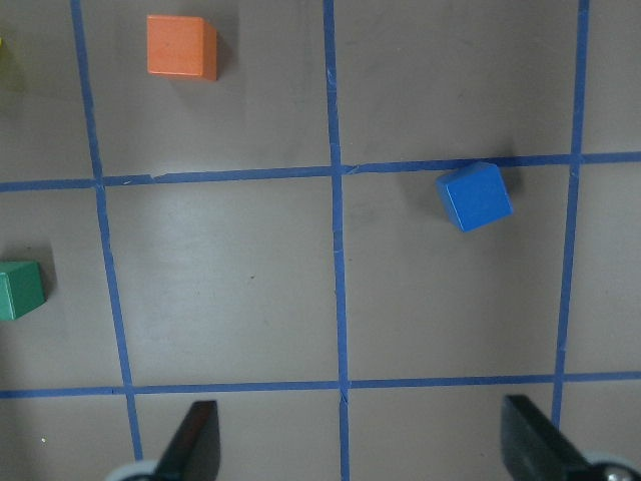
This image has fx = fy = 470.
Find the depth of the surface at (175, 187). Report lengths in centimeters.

The surface at (175, 187) sits about 47.9 cm away.

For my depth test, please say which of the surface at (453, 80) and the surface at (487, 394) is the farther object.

My answer is the surface at (487, 394).

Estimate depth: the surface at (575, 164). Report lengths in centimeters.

I'd estimate 46.1 cm.

